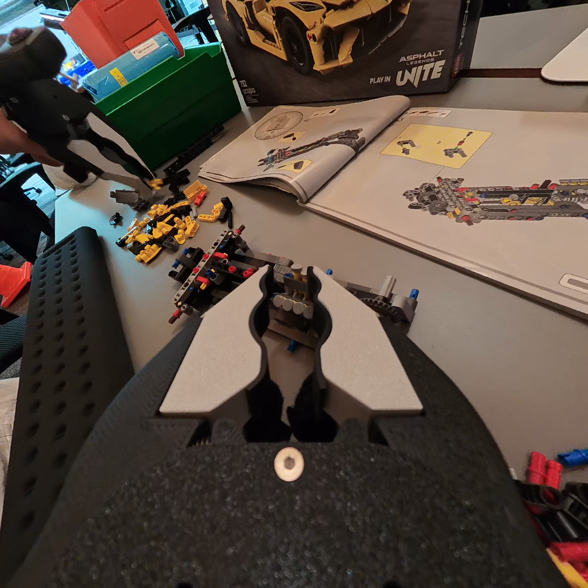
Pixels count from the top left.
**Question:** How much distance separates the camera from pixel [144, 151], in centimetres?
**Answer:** 45.7 cm

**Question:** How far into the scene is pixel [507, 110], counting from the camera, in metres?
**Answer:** 0.249 m

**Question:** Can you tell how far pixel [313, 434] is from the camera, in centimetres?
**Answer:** 14.6 cm

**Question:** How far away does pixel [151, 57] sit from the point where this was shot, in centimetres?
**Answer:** 93.6 cm

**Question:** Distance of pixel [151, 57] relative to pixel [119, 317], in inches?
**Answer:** 46.9 in

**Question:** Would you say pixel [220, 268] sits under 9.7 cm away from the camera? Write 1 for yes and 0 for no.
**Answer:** 0

